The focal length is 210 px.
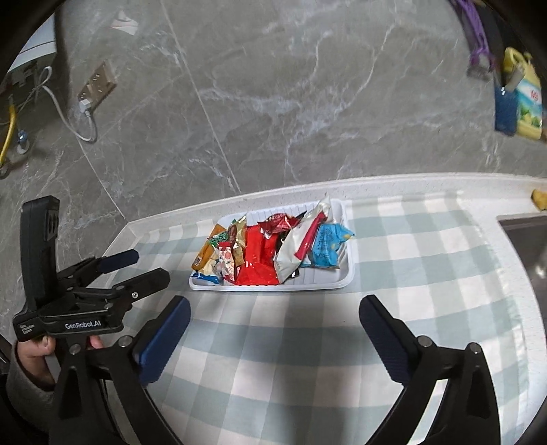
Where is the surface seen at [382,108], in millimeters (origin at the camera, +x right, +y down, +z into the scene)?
(186, -220, 275)

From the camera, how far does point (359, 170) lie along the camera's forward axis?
14.57 inches

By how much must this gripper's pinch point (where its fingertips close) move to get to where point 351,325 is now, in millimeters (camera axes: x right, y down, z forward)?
(100, 80, 114)

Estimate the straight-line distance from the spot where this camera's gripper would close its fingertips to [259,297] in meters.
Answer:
0.202

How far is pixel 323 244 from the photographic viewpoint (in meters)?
0.297

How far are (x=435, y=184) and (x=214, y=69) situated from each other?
0.480 m

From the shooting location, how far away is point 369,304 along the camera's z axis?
3.91 inches

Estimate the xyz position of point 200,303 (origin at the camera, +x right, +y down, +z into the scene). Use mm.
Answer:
(-132, 120, 343)

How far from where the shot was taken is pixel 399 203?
371mm

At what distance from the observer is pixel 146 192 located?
0.503m

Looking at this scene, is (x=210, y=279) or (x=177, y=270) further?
(x=177, y=270)

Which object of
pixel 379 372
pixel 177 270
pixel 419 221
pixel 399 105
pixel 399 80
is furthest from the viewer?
pixel 177 270

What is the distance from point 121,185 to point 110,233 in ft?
0.558

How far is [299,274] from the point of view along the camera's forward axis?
1.018 ft

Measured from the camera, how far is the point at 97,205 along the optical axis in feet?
1.599

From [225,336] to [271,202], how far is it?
282 millimetres

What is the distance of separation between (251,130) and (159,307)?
1.279 ft

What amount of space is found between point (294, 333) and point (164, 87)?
49.7cm

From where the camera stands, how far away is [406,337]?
0.067m

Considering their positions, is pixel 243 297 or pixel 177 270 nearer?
pixel 243 297

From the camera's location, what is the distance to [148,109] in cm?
33.2

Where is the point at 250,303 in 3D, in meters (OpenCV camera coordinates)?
(-0.037, 0.107, 0.317)

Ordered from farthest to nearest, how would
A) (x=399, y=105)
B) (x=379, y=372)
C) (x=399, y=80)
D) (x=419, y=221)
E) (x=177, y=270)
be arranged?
(x=177, y=270) → (x=419, y=221) → (x=399, y=105) → (x=399, y=80) → (x=379, y=372)

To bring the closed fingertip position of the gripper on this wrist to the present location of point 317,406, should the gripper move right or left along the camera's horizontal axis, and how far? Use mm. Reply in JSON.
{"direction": "right", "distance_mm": 48}

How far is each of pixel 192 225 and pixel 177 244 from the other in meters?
0.065

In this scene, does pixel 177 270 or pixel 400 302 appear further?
pixel 177 270

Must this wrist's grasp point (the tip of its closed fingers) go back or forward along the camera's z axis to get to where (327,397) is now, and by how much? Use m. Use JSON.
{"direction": "forward", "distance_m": 0.054}
